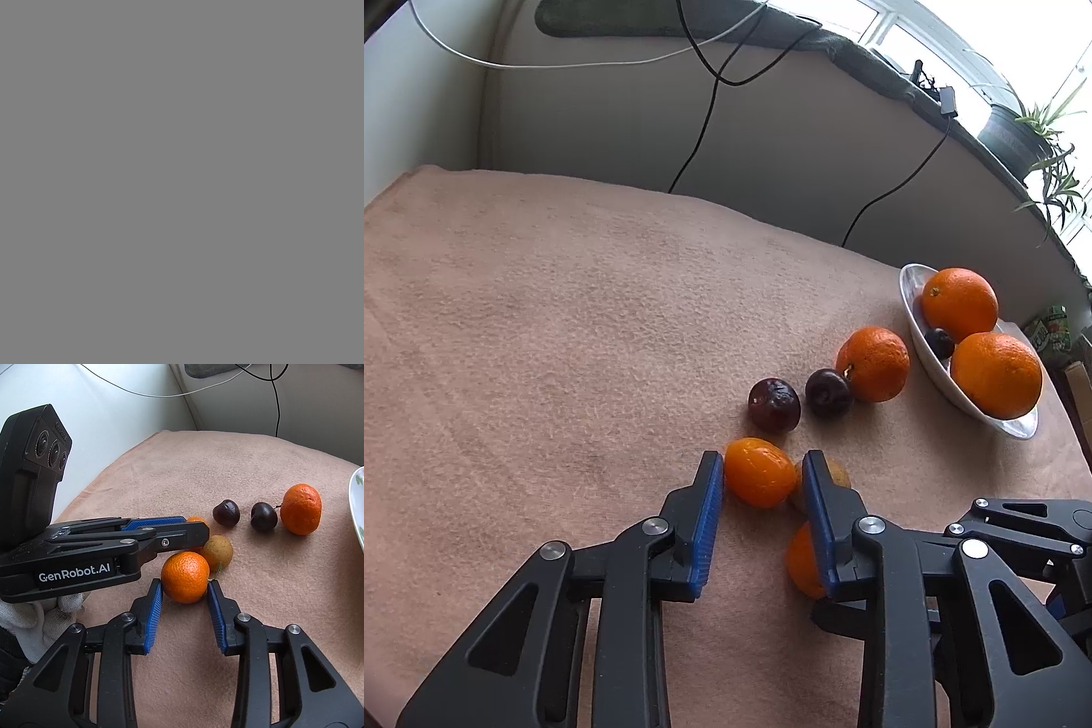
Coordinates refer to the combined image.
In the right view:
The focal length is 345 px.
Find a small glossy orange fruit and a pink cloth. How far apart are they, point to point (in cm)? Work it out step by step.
Small glossy orange fruit: pixel (759, 472), depth: about 11.9 cm
Pink cloth: pixel (519, 336), depth: about 12.2 cm
Gap in the image plane: about 11.7 cm
Depth gap = 12.2 - 11.9 = 0.3 cm
Total distance = sqrt(gap in the image plane^2 + depth gap^2) = sqrt(11.7^2 + 0.3^2) = 11.7 cm
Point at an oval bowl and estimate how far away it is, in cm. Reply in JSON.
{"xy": [955, 387], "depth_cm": 18.8}
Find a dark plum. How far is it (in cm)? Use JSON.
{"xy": [940, 342], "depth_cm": 23.0}
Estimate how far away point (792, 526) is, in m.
0.13
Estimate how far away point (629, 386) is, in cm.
13.5
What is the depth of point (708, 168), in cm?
34.0
